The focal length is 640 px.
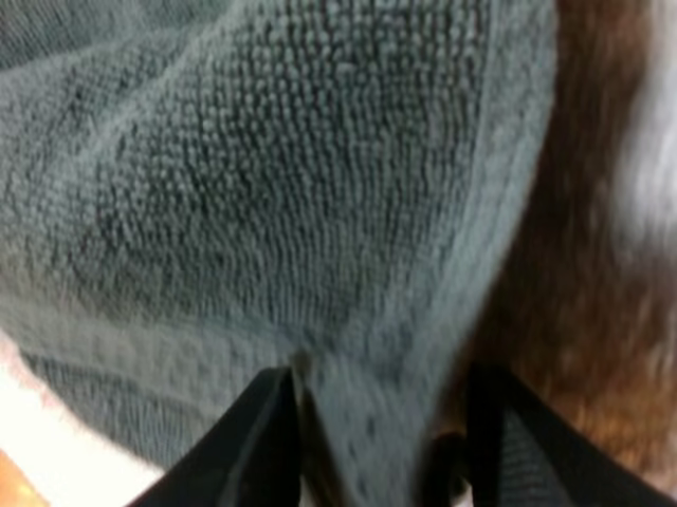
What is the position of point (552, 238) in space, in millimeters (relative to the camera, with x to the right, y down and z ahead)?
(33, -4, 104)

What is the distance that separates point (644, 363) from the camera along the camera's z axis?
10.4 centimetres

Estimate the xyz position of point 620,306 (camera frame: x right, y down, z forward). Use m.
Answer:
(0.043, 0.007, 0.101)

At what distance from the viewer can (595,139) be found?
9.6 cm

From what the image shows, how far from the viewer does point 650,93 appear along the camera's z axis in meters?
0.090

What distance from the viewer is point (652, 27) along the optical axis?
0.290ft

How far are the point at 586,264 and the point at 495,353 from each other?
0.077ft

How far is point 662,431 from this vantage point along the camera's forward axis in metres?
0.105

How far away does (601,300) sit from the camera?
10.3 cm

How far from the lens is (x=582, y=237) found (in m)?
0.101

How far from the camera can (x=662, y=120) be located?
9.1 cm

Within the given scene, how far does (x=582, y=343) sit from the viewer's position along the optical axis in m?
0.108

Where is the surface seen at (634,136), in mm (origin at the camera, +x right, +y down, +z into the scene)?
(41, -18, 93)
